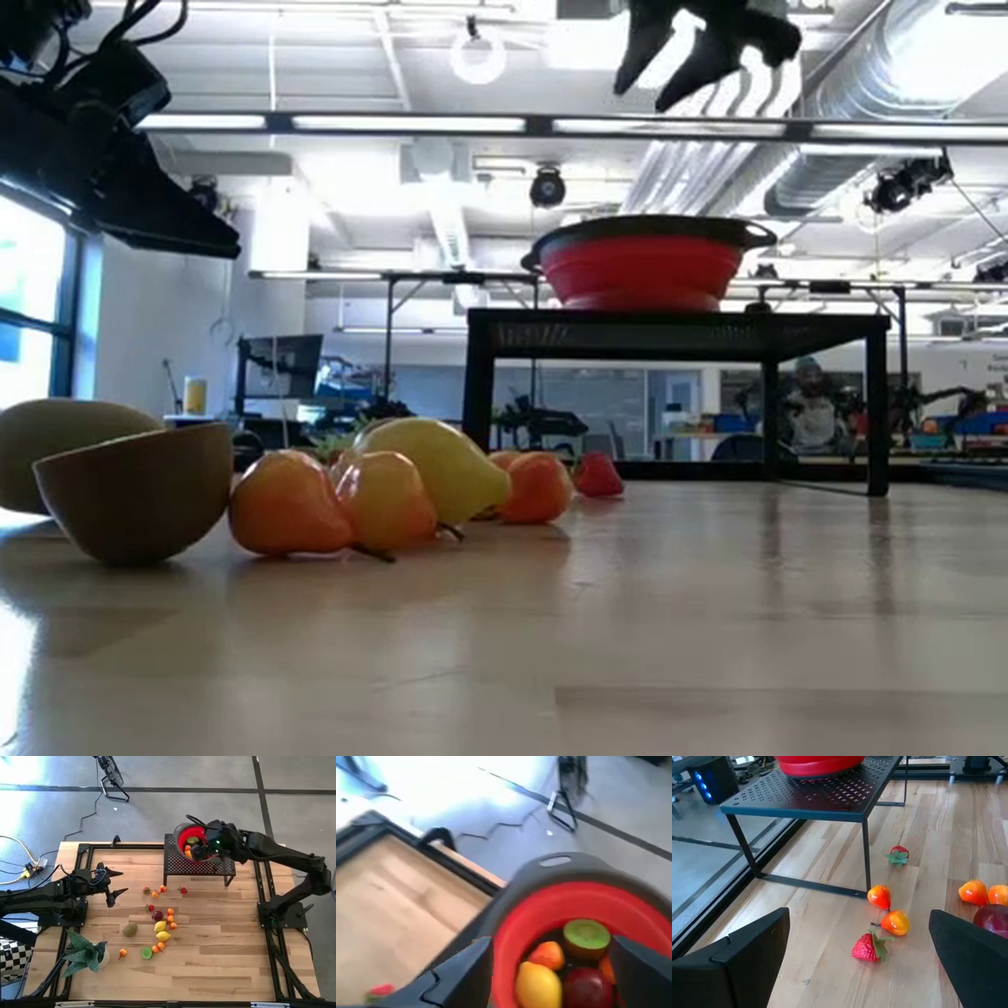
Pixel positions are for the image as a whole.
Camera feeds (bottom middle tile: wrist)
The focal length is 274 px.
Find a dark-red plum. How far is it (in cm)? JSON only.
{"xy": [588, 993], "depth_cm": 24.4}
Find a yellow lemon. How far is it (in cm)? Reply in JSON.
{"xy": [539, 991], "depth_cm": 25.0}
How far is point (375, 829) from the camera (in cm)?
60.5
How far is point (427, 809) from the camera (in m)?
2.03
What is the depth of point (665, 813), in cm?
198.2
